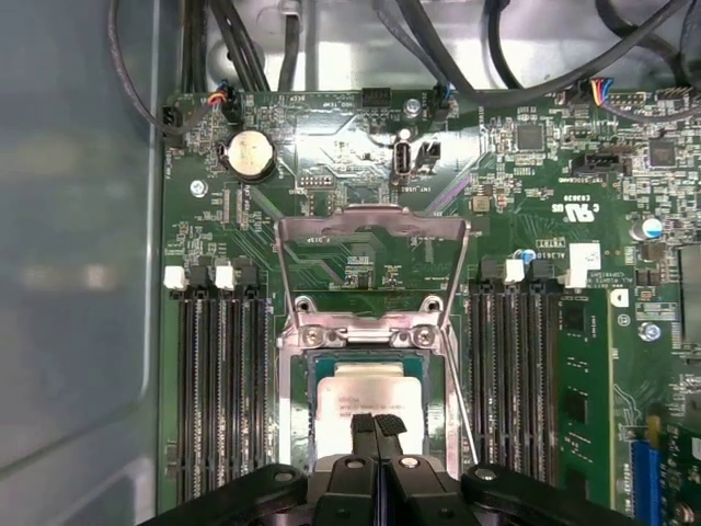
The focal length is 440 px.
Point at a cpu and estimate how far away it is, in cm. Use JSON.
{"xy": [345, 400], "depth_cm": 17.7}
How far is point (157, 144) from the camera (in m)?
0.19
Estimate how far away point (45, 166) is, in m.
0.12
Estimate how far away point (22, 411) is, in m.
0.11
